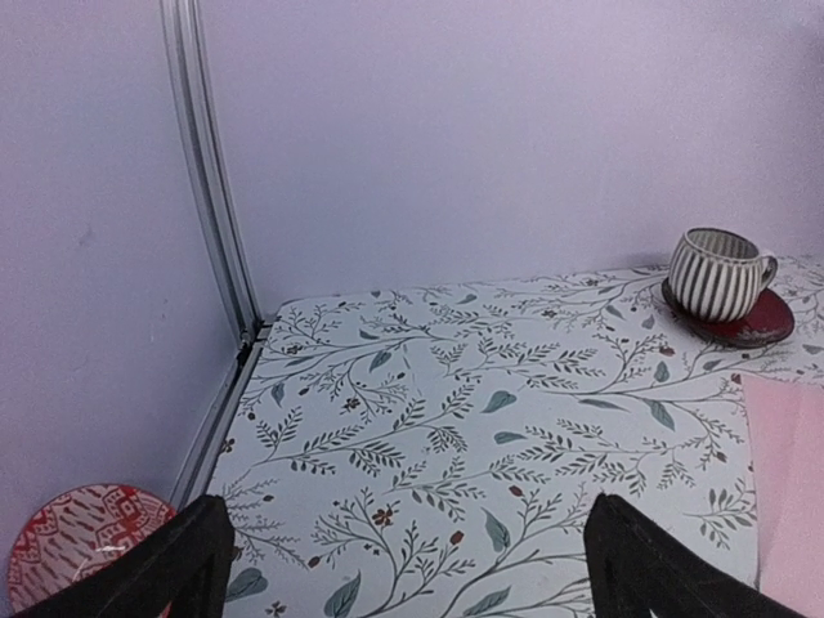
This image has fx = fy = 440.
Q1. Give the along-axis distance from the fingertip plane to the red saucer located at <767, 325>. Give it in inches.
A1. 9.5 inches.

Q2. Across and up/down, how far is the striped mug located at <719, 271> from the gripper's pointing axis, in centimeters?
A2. Right: 28.5 centimeters / down: 2.9 centimeters.

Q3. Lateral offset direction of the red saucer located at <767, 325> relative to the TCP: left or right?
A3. Right.

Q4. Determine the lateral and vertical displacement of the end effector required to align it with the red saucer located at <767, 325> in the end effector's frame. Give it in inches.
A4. Right: 14.5 inches / down: 3.2 inches.

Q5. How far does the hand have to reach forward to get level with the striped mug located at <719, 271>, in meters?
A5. 0.252 meters.

